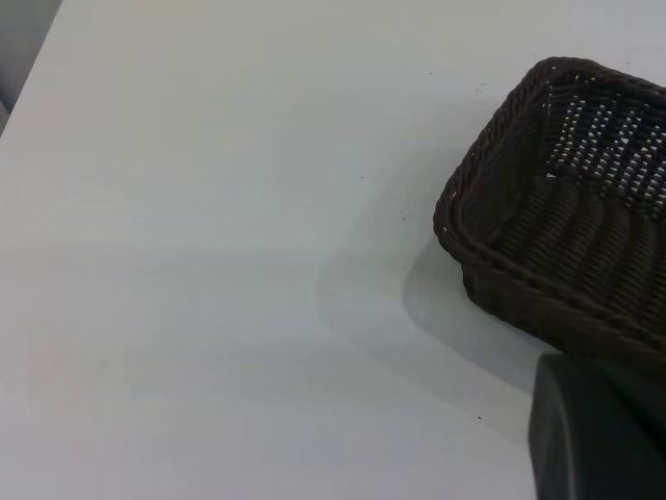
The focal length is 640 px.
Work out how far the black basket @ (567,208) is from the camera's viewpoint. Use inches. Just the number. 19.8
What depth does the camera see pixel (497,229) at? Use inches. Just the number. 19.3
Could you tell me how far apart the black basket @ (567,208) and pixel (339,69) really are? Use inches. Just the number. 9.7
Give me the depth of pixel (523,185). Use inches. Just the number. 20.1
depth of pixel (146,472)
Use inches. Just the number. 15.7
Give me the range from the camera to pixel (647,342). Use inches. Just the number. 13.2
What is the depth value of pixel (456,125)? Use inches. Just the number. 22.2
